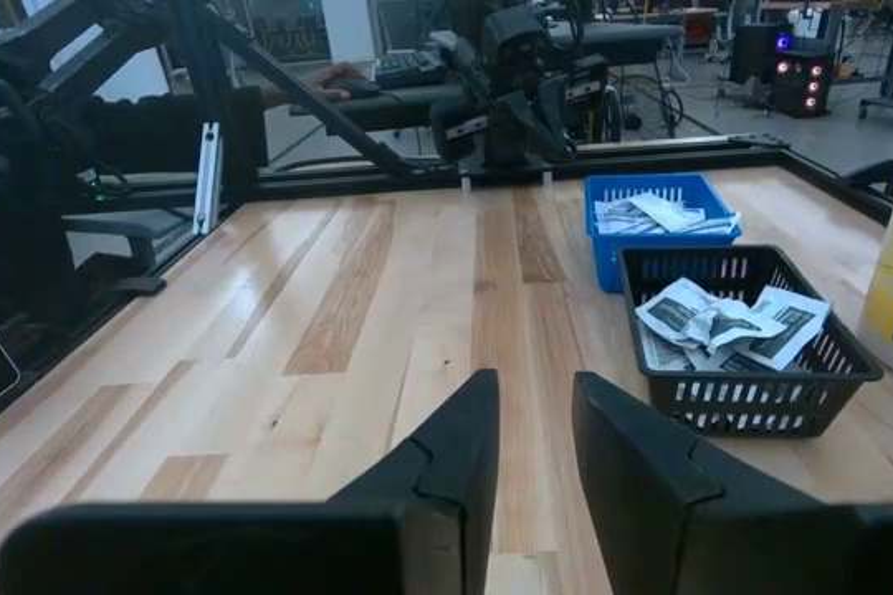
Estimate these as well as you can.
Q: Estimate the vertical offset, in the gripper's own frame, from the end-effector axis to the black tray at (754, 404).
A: down 87mm
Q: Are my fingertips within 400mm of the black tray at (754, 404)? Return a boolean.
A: true
